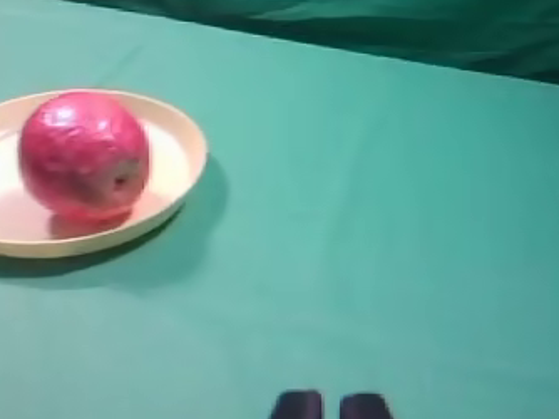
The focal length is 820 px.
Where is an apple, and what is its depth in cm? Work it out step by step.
Location: (82, 144)
Opposite edges: (19, 155), (149, 155)
Span in pixels = 149 - 19 = 130 px
Real span ~ 7.5 cm
Depth = focal length * real span / span in pixels = 820 * 7.5 / 130 = 47.3 cm
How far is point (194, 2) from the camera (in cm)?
80.8
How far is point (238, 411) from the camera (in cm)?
41.9
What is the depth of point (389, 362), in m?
0.449
